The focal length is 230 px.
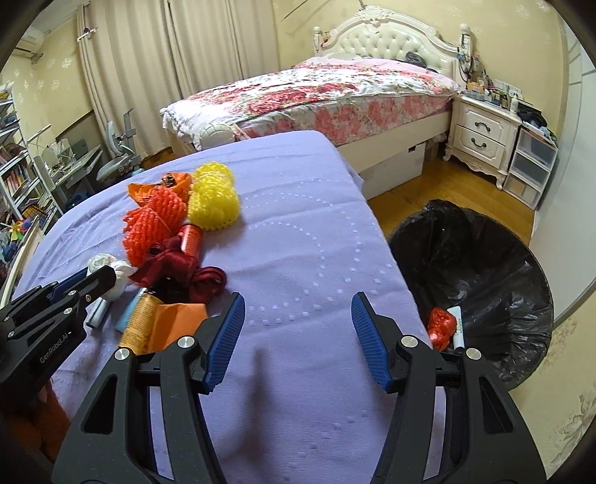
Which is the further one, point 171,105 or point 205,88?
point 205,88

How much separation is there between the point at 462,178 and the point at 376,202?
2.566 ft

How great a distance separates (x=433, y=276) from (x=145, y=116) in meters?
3.02

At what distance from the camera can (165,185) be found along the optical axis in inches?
9.45

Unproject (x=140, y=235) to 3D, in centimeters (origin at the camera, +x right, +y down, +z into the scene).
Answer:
(-14.2, -0.4, 17.1)

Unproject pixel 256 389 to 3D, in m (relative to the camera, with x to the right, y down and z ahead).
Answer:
(-0.025, 0.086, 0.110)

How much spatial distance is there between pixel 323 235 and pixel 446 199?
4.337 feet

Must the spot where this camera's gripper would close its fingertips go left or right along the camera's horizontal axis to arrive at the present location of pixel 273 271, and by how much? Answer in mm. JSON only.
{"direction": "left", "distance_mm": 20}

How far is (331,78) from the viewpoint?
3.009 ft

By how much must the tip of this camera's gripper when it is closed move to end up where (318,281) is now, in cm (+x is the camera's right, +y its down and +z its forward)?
(1.2, -0.8, 2.8)

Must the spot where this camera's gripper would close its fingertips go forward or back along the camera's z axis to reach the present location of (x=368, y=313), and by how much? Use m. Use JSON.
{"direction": "back", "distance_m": 0.031}

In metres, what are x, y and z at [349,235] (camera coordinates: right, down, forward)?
(0.041, -0.004, 0.183)

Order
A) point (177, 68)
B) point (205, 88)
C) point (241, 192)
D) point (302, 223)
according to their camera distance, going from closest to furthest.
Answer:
point (302, 223)
point (241, 192)
point (177, 68)
point (205, 88)

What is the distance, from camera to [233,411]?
10.1 cm

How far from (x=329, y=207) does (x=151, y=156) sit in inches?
119.63

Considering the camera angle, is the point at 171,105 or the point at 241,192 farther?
the point at 171,105

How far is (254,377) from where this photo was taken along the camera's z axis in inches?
4.56

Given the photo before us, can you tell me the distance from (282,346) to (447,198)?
1417 millimetres

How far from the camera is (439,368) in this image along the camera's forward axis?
0.204ft

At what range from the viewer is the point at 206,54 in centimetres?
192.5

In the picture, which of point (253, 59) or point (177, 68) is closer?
point (177, 68)

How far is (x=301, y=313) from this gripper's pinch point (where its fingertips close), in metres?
0.02

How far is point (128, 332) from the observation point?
0.395 feet

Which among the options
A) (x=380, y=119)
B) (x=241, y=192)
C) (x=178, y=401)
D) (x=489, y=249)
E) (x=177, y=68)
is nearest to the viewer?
(x=178, y=401)

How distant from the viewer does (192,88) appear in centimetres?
209.5

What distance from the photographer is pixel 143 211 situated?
183 millimetres

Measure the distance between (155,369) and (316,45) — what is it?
10.686 feet
